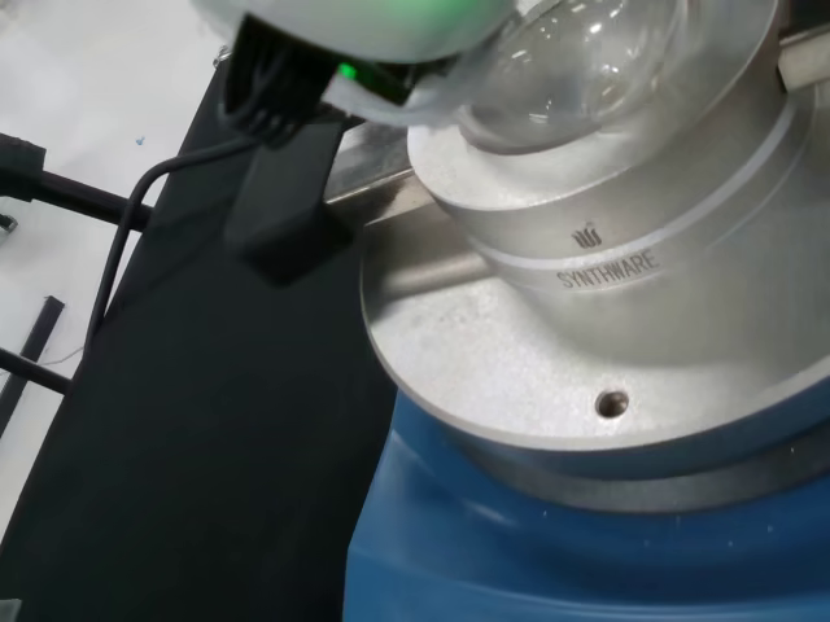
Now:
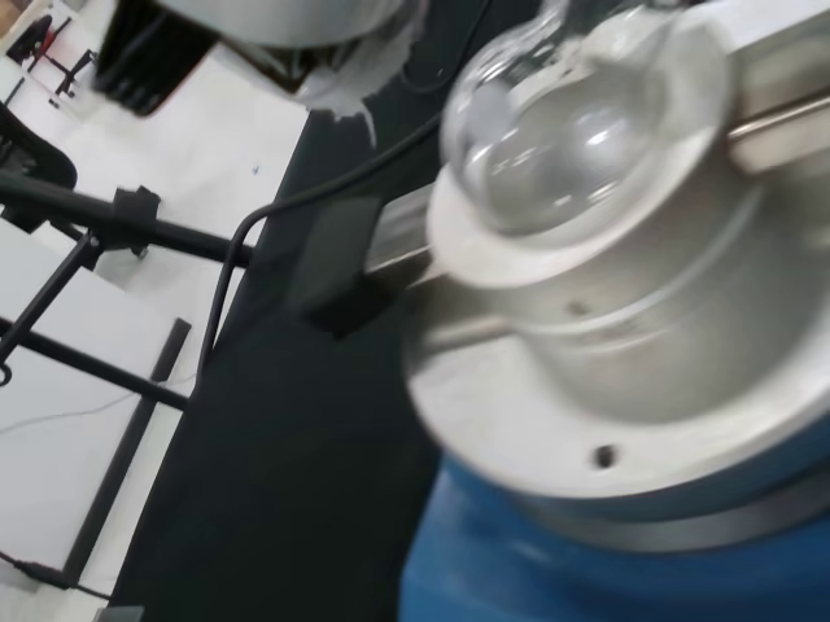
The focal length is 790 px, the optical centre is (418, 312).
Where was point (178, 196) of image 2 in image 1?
[55, 166]
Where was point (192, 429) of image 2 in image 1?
[77, 403]
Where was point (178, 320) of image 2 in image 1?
[50, 298]
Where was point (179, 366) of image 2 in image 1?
[51, 348]
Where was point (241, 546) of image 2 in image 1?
[135, 526]
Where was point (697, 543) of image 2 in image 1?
[698, 503]
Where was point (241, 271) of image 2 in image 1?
[137, 234]
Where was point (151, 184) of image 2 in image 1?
hidden
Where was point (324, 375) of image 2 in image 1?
[235, 343]
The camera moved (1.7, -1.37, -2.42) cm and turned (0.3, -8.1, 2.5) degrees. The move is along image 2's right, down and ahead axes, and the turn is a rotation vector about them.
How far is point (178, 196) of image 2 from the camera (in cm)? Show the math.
Same point in image 1: (55, 166)
Lens distortion: small
Corrected for the turn = (55, 166) rotated by (-0.3, 8.1, -2.5) degrees = (178, 191)
Parallax in y = 191 − 196 = -5 px, too small to triangulate
Depth ≈ 353.0 cm
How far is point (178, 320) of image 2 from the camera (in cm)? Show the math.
Same point in image 1: (50, 298)
Lens distortion: small
Corrected for the turn = (50, 298) rotated by (-0.3, 8.1, -2.5) degrees = (178, 316)
Parallax in y = 316 − 320 = -4 px, too small to triangulate
Depth ≈ 276.3 cm
